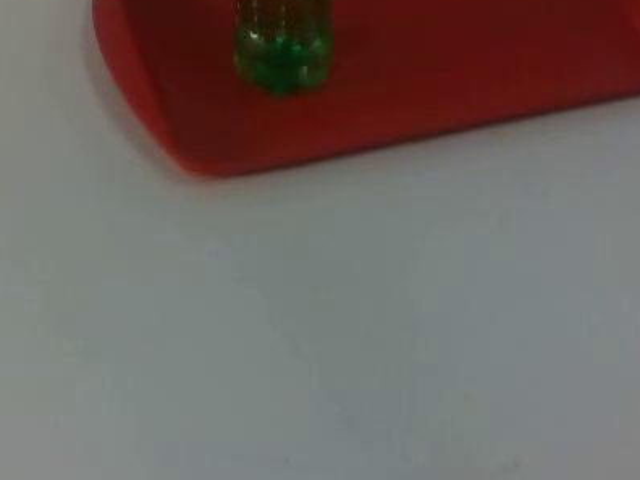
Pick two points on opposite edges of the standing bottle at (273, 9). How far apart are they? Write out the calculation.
True size ≈ 5.8 cm
Edges: (235, 9), (332, 9)
Size in pixels = 332 - 235 = 97 px
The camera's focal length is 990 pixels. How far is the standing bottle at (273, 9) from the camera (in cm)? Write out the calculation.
Distance = focal length · true size / size in pixels = 990 · 5.8 / 97 = 59.2 cm
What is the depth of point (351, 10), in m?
0.680
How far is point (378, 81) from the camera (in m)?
0.630
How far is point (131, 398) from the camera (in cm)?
48.5
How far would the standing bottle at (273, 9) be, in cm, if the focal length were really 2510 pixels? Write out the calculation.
Distance = focal length · true size / size in pixels = 2510 · 5.8 / 97 = 150.1 cm
